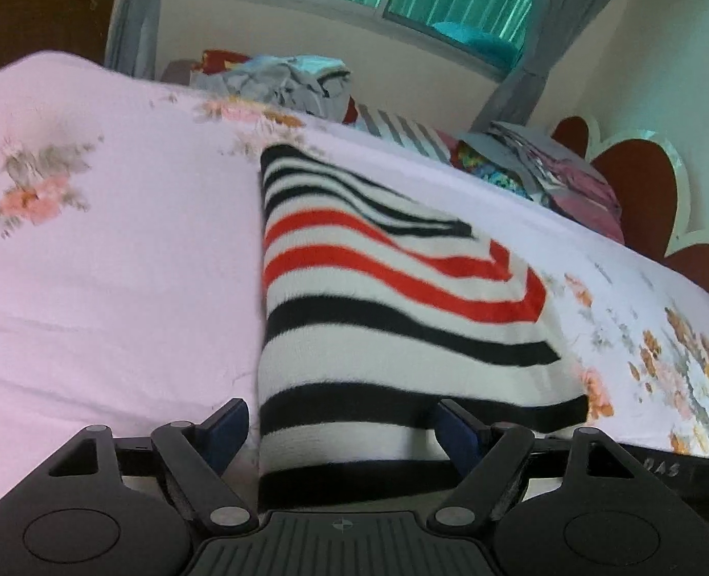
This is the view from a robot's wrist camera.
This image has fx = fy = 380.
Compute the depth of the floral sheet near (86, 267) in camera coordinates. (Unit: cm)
18.0 cm
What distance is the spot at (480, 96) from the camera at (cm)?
171.7 cm
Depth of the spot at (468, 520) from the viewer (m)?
0.057 m
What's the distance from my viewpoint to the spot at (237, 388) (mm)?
173 mm
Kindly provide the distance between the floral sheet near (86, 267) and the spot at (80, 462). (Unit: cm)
15.0 cm
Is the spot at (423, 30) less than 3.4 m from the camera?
Yes
